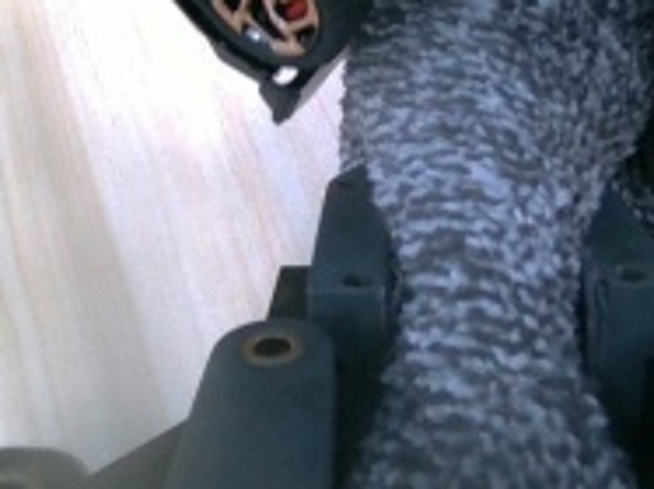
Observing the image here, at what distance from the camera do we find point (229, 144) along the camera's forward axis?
187 mm

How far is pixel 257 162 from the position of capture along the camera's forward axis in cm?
18.2

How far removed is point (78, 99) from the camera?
206 millimetres

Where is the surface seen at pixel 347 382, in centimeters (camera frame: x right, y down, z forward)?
(0.2, 1.3, 7.4)

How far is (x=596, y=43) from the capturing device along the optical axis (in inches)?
3.34

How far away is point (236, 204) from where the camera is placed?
17.9 centimetres

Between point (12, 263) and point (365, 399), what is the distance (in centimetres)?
13.9

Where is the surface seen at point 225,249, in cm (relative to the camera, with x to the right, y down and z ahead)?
(-2.2, 0.1, 17.4)

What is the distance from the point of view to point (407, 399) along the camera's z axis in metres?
0.07

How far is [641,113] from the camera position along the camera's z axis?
91 millimetres

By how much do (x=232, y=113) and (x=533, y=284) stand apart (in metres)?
0.13

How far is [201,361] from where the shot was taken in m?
0.16

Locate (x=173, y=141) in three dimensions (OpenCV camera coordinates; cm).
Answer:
(-3.8, -2.6, 19.1)

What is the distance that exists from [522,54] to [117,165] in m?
0.13

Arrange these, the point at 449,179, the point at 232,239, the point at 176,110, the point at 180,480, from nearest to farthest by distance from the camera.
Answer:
1. the point at 180,480
2. the point at 449,179
3. the point at 232,239
4. the point at 176,110

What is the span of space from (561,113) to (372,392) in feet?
0.12

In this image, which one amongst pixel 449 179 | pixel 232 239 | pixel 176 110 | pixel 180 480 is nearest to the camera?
pixel 180 480

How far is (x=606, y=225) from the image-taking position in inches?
3.27

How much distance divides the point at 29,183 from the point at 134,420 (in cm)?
7.2

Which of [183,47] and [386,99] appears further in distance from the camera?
[183,47]

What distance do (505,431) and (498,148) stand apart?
30 mm

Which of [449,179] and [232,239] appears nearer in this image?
[449,179]

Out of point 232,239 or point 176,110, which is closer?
point 232,239
